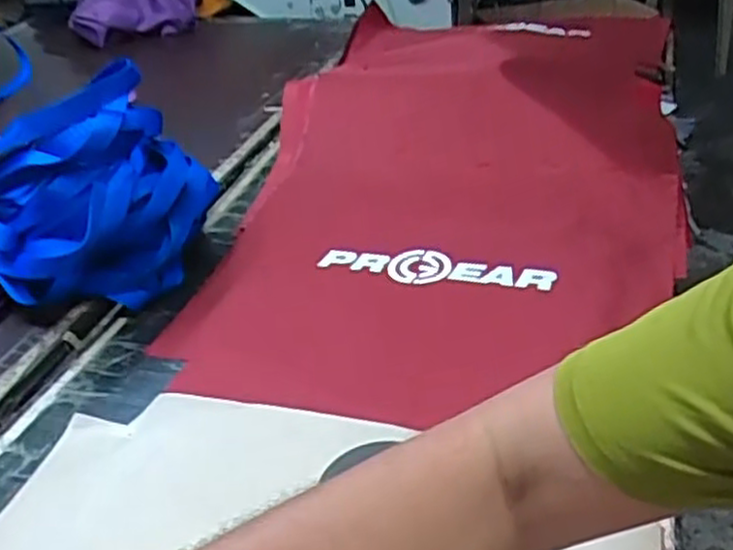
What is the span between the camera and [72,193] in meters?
0.836

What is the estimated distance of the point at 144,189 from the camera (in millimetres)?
841

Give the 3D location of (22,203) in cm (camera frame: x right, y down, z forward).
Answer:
(-37.8, -7.9, 84.5)

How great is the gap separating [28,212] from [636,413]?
0.718 m

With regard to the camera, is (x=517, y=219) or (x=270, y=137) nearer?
(x=517, y=219)

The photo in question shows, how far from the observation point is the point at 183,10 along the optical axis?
1.912 m

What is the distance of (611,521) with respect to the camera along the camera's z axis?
14.44 inches

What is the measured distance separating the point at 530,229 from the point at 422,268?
14.9 centimetres

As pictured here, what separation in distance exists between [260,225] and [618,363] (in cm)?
73.0

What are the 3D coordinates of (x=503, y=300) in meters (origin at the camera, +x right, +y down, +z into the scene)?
(0.150, 0.028, 0.826)

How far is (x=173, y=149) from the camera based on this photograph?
35.17 inches

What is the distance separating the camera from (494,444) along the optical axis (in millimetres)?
373

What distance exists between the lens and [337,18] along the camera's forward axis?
167.1 cm

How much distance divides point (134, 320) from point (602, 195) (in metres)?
0.574

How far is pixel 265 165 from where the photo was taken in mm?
1156

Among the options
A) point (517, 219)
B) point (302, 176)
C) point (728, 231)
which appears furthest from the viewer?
point (728, 231)

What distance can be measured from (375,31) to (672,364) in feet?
4.213

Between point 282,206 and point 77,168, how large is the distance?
29.0 cm

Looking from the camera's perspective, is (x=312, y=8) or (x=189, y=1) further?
(x=189, y=1)

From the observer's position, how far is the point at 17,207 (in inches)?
33.14

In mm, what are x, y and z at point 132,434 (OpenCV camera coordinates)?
(-213, 145, 698)

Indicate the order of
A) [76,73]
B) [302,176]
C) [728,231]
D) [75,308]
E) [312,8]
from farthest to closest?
[728,231] > [76,73] > [312,8] > [302,176] > [75,308]

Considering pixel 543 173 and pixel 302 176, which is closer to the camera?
pixel 543 173
